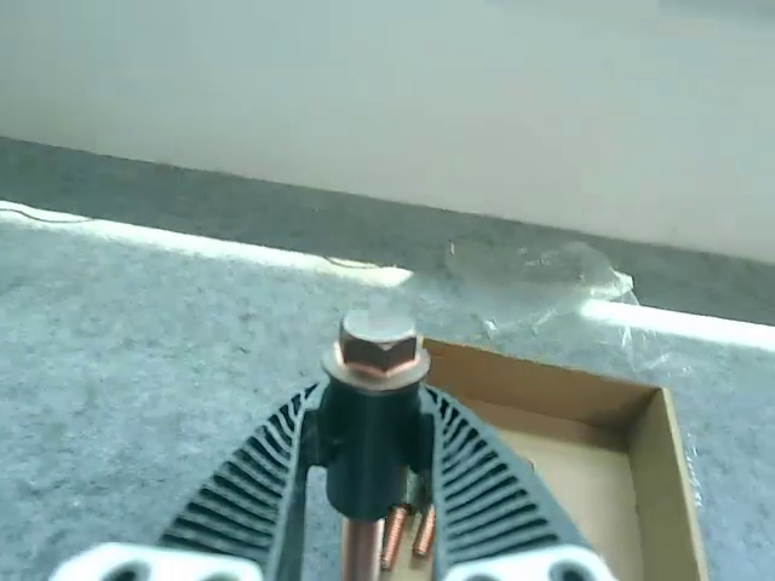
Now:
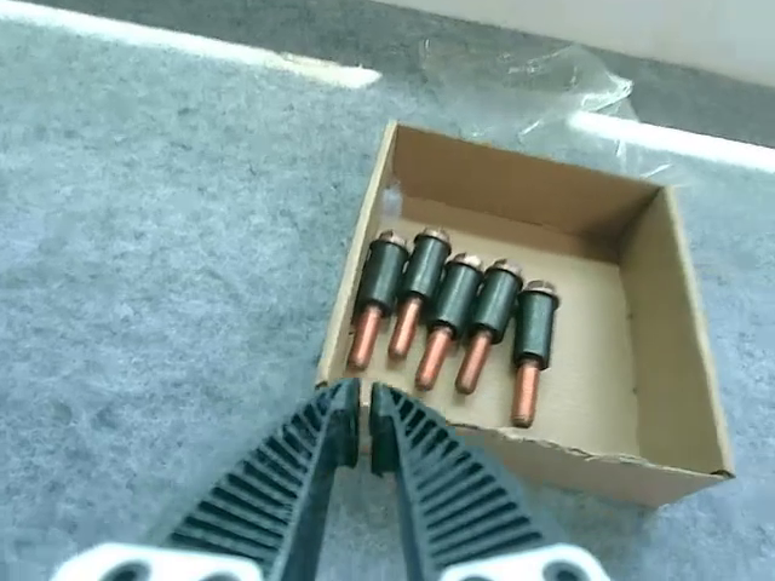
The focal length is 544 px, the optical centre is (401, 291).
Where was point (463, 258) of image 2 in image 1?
hidden
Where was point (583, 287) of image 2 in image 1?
[592, 475]
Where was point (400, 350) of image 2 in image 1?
[422, 550]
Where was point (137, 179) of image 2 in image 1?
[202, 383]
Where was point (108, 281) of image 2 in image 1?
[175, 481]
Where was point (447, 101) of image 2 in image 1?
[468, 295]
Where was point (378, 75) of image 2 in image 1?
[410, 274]
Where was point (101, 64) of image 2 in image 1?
[183, 277]
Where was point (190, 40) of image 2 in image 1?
[254, 251]
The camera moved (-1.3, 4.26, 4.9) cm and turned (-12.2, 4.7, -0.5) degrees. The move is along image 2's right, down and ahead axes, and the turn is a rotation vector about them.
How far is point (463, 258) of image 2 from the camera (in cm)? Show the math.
In image 1: hidden, so can't triangulate
Estimated depth ≈ 27.0 cm
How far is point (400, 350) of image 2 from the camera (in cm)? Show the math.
In image 1: (422, 550)
Lens distortion: small
Without the rotation = (422, 550) rotated by (12.2, -4.7, 0.5) degrees = (376, 419)
Disparity in y = 419 − 350 = 69 px
Pixels from centre = 419 − 291 = 128 px
Depth = (focal length × move down − pixels from centre × move ahead) ÷ disparity = (544 × 4.26 − 128 × 4.9) ÷ 69 = (2317.44 − 627.2) ÷ 69 = 1690.24 ÷ 69 = 24.5 cm
